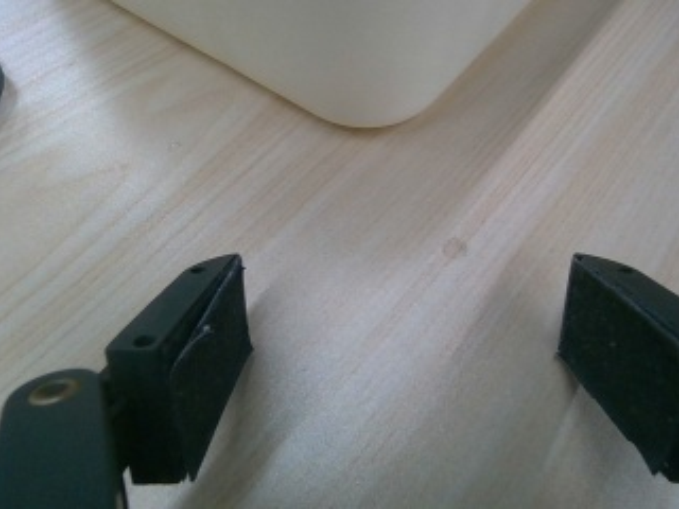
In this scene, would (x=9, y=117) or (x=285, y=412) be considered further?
(x=9, y=117)

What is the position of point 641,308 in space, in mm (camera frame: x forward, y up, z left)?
(63, -8, -43)

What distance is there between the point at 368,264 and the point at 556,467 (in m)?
0.06

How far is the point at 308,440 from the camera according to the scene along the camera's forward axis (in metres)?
0.09

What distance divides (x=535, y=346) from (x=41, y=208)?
13.0 centimetres

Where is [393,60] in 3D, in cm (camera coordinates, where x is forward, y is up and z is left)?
(11.4, 4.8, -1.4)

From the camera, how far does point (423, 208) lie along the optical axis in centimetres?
12.2

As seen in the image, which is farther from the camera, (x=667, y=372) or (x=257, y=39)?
(x=257, y=39)

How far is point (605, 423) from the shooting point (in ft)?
0.31

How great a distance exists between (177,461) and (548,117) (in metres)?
0.13

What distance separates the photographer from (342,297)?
0.11 metres

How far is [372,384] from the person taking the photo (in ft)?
0.33

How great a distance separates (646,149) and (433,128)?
6.3 centimetres

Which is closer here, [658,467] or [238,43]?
[658,467]

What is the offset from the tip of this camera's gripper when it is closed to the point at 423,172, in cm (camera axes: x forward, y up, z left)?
(1.5, 3.0, -0.9)

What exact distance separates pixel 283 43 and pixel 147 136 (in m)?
0.05

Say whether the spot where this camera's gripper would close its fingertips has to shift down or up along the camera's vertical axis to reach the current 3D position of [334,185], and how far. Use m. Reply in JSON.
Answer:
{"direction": "up", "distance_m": 0.026}

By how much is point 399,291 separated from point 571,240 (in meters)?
0.05

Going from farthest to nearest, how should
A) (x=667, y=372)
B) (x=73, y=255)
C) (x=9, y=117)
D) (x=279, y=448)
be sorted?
(x=9, y=117) > (x=73, y=255) > (x=279, y=448) > (x=667, y=372)

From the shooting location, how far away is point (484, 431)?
3.69 inches

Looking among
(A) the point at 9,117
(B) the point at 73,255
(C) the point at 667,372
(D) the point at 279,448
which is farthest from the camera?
(A) the point at 9,117

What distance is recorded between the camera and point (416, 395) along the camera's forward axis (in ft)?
0.32

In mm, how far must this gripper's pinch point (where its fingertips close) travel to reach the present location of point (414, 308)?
8

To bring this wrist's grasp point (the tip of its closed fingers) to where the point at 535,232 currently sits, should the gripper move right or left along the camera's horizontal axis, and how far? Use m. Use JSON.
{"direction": "right", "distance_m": 0.036}

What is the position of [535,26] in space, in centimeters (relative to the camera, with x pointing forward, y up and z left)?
(16.1, 8.2, -7.0)

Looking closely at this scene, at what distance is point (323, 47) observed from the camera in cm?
11.5

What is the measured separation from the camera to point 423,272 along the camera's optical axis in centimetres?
11.3
